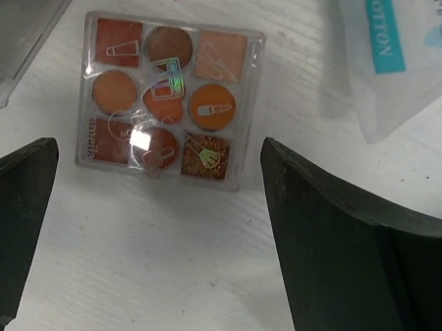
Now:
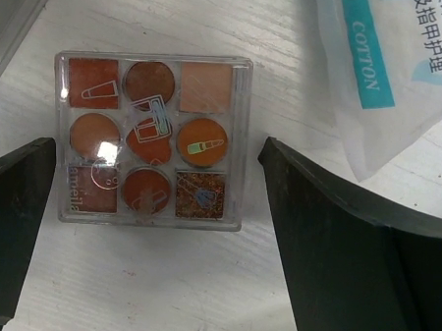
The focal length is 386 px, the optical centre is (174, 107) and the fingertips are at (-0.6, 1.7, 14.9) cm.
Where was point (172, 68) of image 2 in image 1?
[191, 35]
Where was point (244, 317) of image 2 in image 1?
[253, 274]
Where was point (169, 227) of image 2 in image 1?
[175, 183]
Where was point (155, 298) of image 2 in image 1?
[172, 249]
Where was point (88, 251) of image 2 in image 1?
[110, 200]
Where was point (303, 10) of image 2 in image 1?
out of view
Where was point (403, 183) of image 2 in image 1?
[415, 155]
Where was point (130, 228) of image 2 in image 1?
[140, 179]
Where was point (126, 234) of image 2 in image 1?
[143, 186]
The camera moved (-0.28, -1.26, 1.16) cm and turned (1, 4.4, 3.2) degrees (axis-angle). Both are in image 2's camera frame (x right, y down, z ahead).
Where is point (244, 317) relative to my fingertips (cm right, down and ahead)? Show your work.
In image 1: (253, 274)
Lens distortion: small
With the camera's turn undone = (253, 274) rotated by (-1, -4.4, -3.2) degrees = (232, 276)
Parallax in y = 276 − 317 = -41 px
Pixels from centre = 276 − 107 = 169 px
Depth = (focal length × move down − pixels from centre × move ahead) ÷ parallax = (386 × (-1.26) − 169 × 1.16) ÷ (-41) = (-486.36 − 196.04) ÷ (-41) = -682.4 ÷ (-41) = 16.6 cm
Right of the camera ≈ 3.0 cm
Down from the camera ≈ 9.2 cm
From the fingertips = (right, down, depth) − fingertips = (3.0, 9.2, 16.6) − (-0.6, 1.7, 14.9) = (3.6, 7.5, 1.7) cm
Between the fingers? no
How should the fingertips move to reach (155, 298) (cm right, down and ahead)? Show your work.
In image 1: (172, 249)
Lens distortion: small
With the camera's turn undone = (172, 249) rotated by (-1, -4.4, -3.2) degrees = (150, 258)
Parallax in y = 258 − 298 = -40 px
Pixels from centre = 258 − 107 = 151 px
Depth = (focal length × move down − pixels from centre × move ahead) ÷ parallax = (386 × (-1.26) − 151 × 1.16) ÷ (-40) = (-486.36 − 175.16) ÷ (-40) = -661.52 ÷ (-40) = 16.5 cm
Right of the camera = (x − centre x) × depth ÷ focal length = (155 − 174) × 16.5 ÷ 386 = -0.8 cm
Down from the camera = (y − centre y) × depth ÷ focal length = (298 − 107) × 16.5 ÷ 386 = 8.2 cm
From the fingertips = (right, down, depth) − fingertips = (-0.8, 8.2, 16.5) − (-0.6, 1.7, 14.9) = (-0.2, 6.5, 1.6) cm
Between the fingers? no
